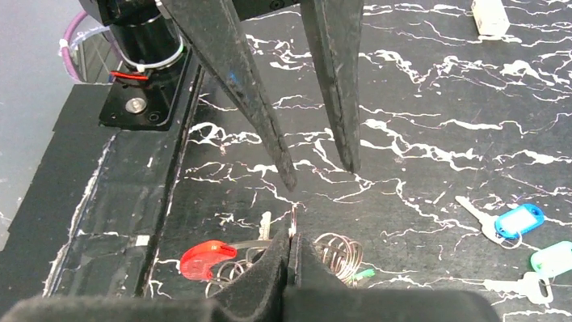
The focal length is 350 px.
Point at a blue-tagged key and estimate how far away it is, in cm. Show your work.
Location: (524, 218)
Endpoints: (513, 210), (525, 233)
Span in pixels = sqrt((525 - 513)^2 + (233 - 210)^2) = 26 px
Physical span ≈ 2.2 cm
Distance from the camera = focal length * physical span / span in pixels = 350 * 2.2 / 26 = 29.6 cm
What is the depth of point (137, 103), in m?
0.351
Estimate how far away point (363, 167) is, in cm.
32.7
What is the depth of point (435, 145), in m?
0.342
